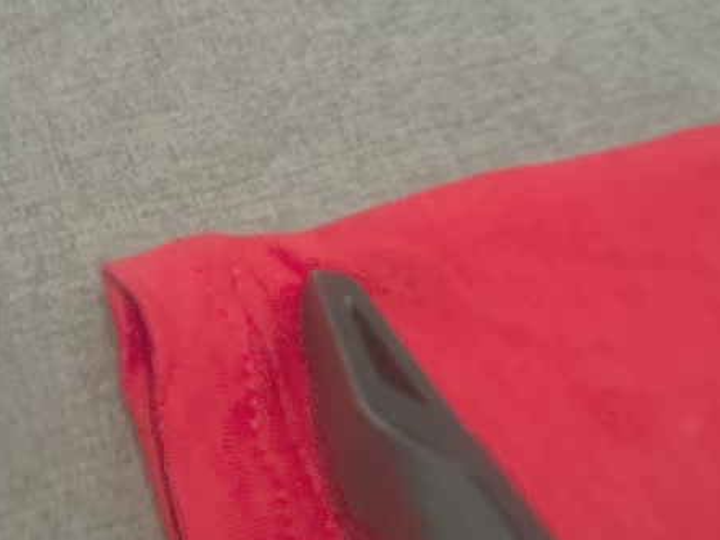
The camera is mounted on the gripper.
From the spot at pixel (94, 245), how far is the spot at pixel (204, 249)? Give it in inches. 0.6 in.
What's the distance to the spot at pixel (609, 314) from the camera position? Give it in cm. 11.2 cm.
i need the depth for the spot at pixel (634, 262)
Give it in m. 0.116 m.
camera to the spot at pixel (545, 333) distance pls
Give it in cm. 10.9 cm.
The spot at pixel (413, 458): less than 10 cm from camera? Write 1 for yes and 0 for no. 1
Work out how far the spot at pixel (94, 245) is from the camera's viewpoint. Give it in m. 0.103 m.
